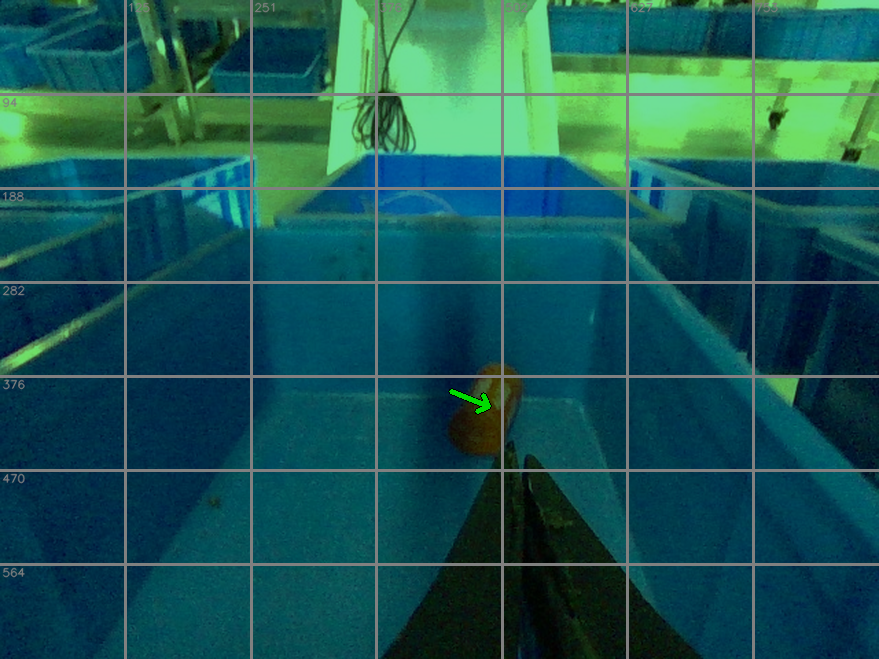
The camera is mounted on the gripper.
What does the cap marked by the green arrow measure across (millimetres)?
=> 39
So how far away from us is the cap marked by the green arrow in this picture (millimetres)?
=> 412
